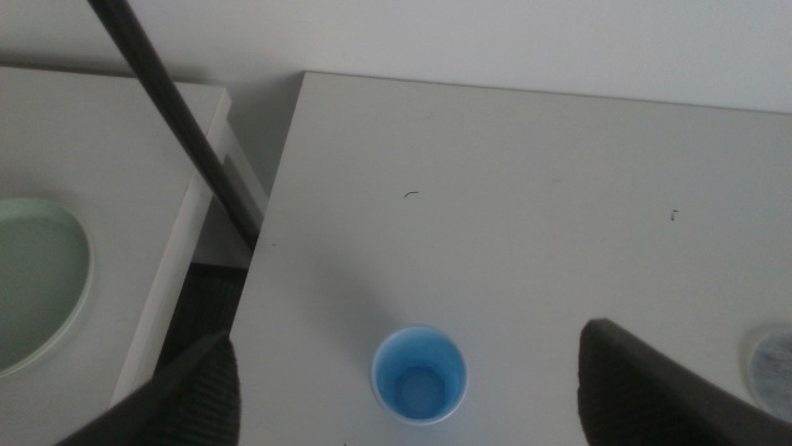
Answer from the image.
Sideways adjustment for the dark rod (cm)? Left by 17.1 centimetres
How far forward along the approach axis does the dark rod sit relative to the gripper's fingertips (cm)? Around 32.7 centimetres
